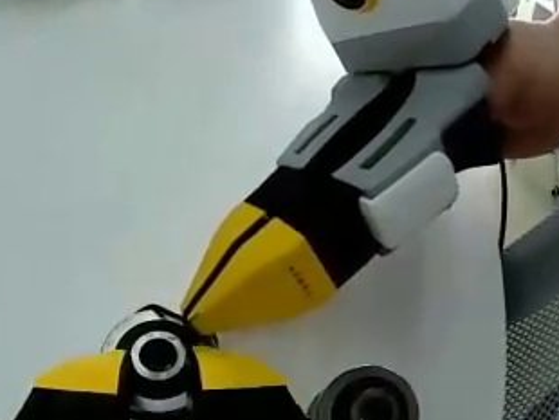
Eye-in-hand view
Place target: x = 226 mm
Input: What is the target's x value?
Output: 226 mm
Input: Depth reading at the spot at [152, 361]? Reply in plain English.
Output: The distance from the camera to the spot at [152, 361] is 12.2 cm.
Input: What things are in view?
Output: Yellow, black and grey device, hand, round black part, cable, white table, yellow and black gripper
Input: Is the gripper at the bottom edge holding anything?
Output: It doesn't clearly hold anything, though the tip of a yellow, black and grey device meets it.
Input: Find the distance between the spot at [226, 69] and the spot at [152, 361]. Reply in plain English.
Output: The real-world distance between the spot at [226, 69] and the spot at [152, 361] is approximately 26.9 cm.
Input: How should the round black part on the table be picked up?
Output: Grip it gently by its outer rim and lift it straight up.
